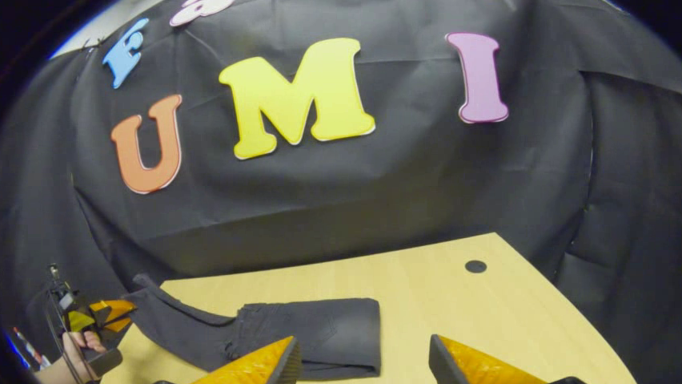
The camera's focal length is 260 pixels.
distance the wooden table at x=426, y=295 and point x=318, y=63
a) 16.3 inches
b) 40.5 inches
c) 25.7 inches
c
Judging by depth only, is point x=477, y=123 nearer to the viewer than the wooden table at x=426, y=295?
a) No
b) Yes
a
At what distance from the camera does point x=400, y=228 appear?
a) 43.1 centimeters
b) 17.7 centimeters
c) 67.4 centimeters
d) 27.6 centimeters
c
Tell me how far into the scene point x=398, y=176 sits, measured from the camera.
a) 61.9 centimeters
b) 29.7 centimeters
a
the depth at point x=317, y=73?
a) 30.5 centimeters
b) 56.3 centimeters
b
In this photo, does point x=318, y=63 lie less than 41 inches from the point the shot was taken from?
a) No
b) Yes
b
